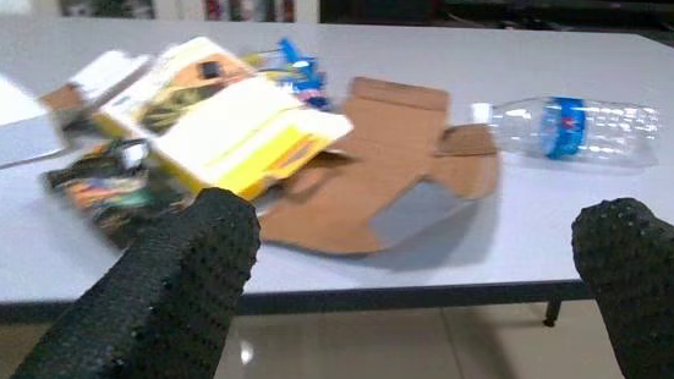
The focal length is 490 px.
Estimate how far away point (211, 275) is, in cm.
7.9
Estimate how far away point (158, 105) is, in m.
0.409
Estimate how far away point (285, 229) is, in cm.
32.7
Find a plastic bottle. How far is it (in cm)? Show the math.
Location: (558, 128)
Edge pixels: (473, 120), (655, 137)
Span in pixels = √((655 - 473)² + (137 - 120)²) = 183 px
Real span ≈ 16.9 cm
Depth = focal length · real span / span in pixels = 490 · 16.9 / 183 = 45.3 cm
